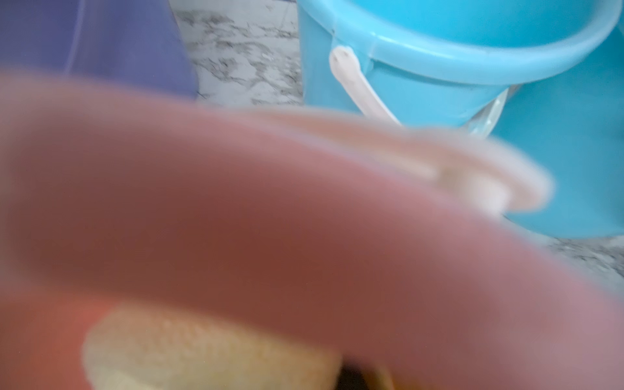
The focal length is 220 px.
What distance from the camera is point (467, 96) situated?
113 mm

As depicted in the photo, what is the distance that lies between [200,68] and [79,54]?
193mm

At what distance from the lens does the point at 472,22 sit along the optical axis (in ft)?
0.65

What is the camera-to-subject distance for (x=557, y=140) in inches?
6.97

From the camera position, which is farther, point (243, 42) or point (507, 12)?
point (243, 42)

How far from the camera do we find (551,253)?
25.2cm

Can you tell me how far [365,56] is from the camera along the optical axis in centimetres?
10.3

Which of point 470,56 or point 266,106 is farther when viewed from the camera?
point 266,106

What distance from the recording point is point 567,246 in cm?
25.8

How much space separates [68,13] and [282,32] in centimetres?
28.5

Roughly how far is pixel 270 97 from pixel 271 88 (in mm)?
14

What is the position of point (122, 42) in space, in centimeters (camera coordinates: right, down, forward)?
(-14.3, -10.6, 16.4)

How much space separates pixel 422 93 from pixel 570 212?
0.20 m

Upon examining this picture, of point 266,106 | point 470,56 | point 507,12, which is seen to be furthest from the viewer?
point 266,106

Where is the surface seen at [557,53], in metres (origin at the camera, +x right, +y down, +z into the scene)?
(0.110, -0.059, 0.098)

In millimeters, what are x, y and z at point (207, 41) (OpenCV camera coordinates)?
(-165, -220, 338)

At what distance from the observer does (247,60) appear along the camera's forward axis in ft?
1.08

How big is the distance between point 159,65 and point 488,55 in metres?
0.25

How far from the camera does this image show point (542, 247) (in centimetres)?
24.9

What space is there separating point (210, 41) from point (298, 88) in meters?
0.16

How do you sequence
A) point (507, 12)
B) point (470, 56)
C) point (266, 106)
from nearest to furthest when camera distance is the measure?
point (470, 56) → point (507, 12) → point (266, 106)

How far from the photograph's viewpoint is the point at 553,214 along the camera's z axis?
20.7 centimetres
